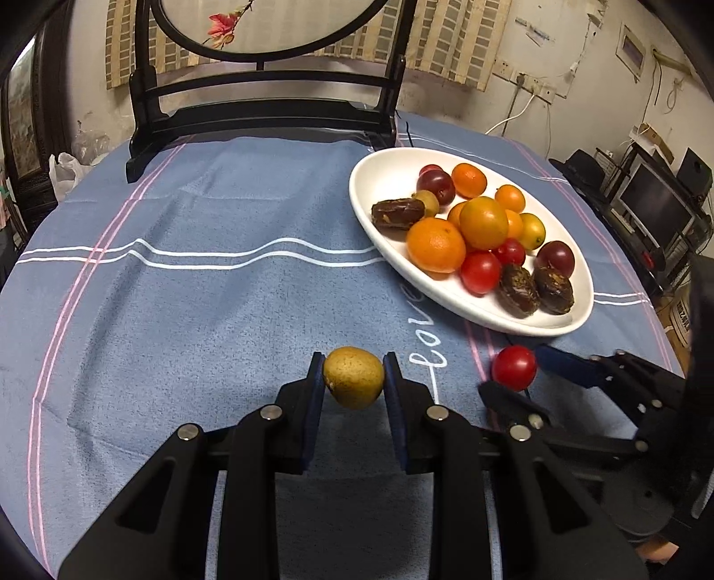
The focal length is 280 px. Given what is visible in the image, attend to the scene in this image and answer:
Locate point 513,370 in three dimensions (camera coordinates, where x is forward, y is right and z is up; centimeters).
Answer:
(13.9, 9.5, -4.6)

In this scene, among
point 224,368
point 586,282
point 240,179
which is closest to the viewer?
point 224,368

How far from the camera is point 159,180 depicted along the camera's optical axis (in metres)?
0.240

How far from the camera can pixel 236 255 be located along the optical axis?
0.189m

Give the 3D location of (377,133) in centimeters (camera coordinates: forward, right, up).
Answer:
(32.9, 3.3, 21.9)

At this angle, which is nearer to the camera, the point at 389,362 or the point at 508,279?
the point at 389,362

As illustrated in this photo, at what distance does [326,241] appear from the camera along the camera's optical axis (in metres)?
0.207

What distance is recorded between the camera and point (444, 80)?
767 mm

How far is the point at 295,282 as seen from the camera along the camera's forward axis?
178mm

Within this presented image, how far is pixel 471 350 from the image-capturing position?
0.169 m

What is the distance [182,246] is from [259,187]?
10.3cm

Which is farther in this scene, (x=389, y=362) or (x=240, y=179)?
(x=240, y=179)

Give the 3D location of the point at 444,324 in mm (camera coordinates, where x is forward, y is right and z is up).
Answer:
(179, 62, -21)

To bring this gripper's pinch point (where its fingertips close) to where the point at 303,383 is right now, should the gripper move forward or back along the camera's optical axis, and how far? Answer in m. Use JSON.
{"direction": "back", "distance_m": 0.033}

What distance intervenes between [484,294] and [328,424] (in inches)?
5.73

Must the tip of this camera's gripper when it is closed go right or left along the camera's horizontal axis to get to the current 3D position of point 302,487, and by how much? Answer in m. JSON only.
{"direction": "left", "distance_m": 0.024}

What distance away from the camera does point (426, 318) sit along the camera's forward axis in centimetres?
17.9

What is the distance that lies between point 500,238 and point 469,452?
0.152 metres

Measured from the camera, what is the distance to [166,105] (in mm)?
715

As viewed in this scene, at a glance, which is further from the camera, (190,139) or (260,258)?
(190,139)

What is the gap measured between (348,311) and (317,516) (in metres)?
0.121

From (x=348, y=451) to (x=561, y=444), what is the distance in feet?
0.337

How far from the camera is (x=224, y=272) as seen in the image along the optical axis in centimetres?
17.7

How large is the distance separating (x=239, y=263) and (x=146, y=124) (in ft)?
0.986

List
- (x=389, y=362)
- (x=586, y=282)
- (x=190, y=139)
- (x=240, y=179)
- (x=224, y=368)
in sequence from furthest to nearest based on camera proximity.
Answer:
1. (x=190, y=139)
2. (x=240, y=179)
3. (x=586, y=282)
4. (x=224, y=368)
5. (x=389, y=362)

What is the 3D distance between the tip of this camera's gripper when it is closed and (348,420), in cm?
3.1

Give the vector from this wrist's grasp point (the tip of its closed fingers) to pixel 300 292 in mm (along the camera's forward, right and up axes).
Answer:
(44, -33, 36)
